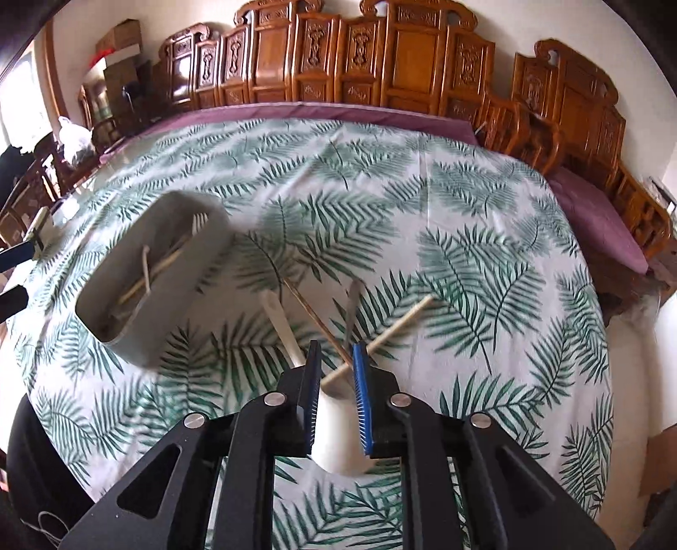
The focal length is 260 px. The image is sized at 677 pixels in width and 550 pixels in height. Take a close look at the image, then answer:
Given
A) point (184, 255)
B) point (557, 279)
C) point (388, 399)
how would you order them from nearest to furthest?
point (388, 399) → point (184, 255) → point (557, 279)

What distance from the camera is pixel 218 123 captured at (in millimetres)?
596

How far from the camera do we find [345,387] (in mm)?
196

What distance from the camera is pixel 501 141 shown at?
0.578 meters

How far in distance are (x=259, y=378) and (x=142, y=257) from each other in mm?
236

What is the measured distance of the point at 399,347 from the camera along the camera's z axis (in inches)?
8.61

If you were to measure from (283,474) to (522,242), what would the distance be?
0.392 metres

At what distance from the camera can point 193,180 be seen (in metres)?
0.396

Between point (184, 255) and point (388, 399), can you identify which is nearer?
point (388, 399)

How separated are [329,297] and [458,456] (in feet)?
0.649

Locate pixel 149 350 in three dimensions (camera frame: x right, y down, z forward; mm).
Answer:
(-180, 62, 198)

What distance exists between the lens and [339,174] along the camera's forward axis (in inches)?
14.97

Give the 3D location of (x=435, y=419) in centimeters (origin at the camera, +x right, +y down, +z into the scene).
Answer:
(3.0, 4.1, 6.9)

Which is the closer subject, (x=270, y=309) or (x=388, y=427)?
(x=388, y=427)

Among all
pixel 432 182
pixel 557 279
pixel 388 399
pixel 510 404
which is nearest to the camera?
pixel 388 399

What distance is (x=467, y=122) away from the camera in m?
0.858

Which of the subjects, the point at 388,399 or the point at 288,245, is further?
the point at 288,245

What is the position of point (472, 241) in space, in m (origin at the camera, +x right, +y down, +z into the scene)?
(0.171, -0.056, 0.296)

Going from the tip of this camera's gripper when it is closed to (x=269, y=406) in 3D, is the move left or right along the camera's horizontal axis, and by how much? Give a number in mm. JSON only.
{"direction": "left", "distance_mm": 22}

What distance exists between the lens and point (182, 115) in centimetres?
115.1

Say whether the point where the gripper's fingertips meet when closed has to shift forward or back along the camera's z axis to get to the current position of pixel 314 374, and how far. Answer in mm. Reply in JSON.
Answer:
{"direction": "back", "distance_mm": 35}

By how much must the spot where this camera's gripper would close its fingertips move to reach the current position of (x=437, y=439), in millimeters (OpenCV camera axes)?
(27, 7, -69)

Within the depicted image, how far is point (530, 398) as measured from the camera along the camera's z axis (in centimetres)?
17.9

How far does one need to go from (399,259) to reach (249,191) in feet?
0.798

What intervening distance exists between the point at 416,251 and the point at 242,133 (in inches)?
20.02

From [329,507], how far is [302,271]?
0.221 metres

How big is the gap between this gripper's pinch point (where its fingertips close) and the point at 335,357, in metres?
0.088
